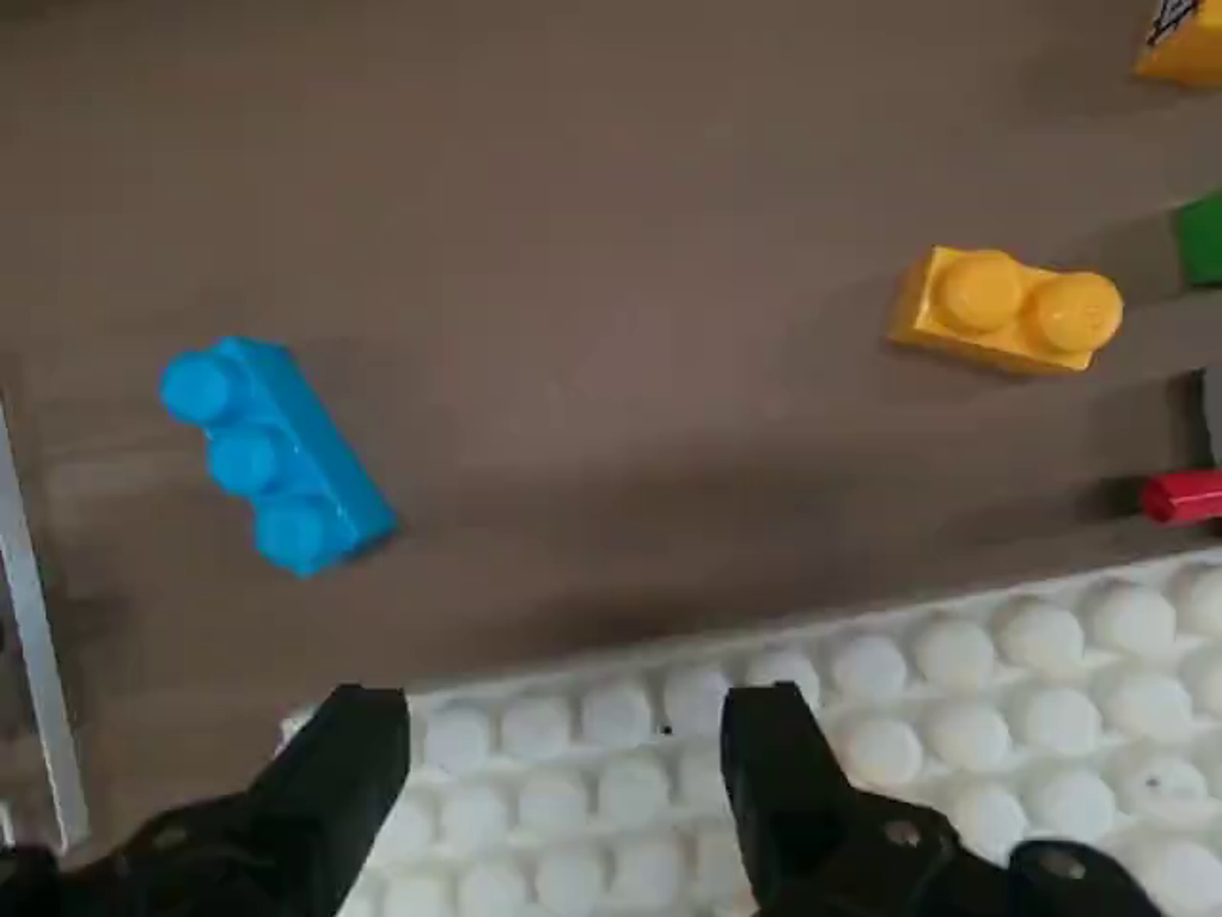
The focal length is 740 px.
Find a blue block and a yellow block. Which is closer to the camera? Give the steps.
Blue block: pixel (277, 455), depth ≈ 27.1 cm
Yellow block: pixel (1009, 310), depth ≈ 24.2 cm
Compare the depths: 24.2 < 27.1
Closer to the camera: yellow block
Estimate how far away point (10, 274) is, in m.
0.332
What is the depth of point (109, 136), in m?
0.324
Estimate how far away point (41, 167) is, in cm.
32.8
